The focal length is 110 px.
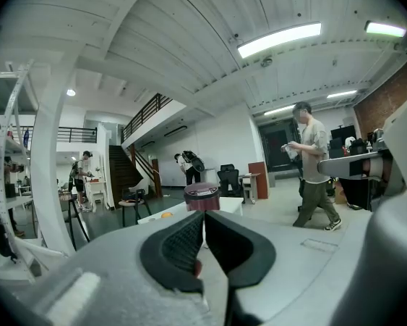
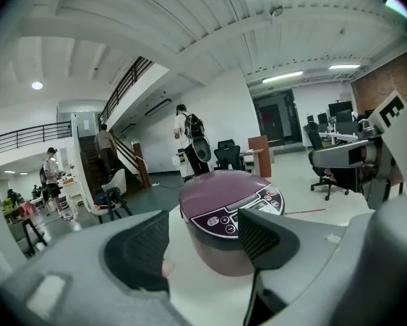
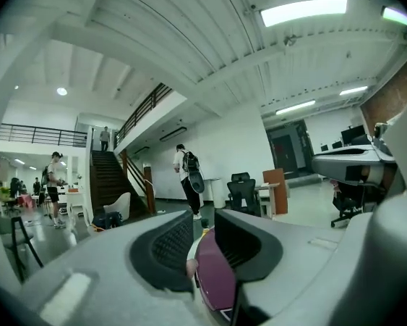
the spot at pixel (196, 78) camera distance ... 6 feet
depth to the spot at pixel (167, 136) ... 11 feet
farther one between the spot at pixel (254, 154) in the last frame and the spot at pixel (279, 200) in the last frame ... the spot at pixel (254, 154) in the last frame
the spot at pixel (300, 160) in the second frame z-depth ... 9 feet
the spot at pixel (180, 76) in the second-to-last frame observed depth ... 7 feet
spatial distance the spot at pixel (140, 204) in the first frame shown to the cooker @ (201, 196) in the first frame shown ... 4 feet
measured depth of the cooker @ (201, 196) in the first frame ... 2 feet
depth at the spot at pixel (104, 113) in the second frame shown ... 12 feet
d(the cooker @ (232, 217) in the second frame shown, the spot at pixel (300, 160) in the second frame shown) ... 13 feet
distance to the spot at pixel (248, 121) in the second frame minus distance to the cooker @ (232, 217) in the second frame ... 8 feet
